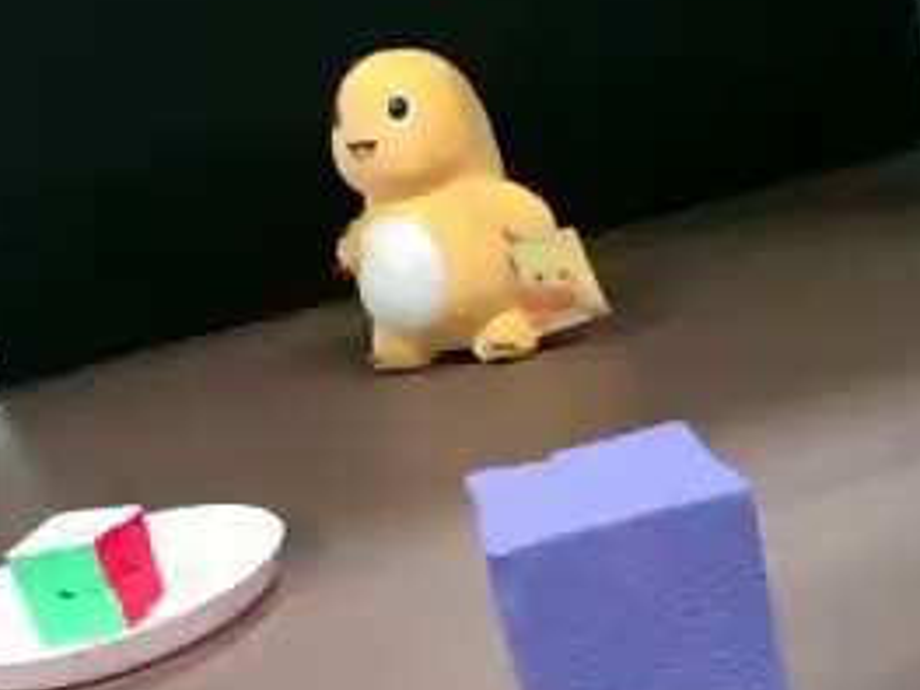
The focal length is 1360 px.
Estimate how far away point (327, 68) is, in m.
1.43
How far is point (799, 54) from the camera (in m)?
1.49
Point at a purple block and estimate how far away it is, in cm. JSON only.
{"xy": [620, 544], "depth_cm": 29.4}
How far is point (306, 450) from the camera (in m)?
0.92
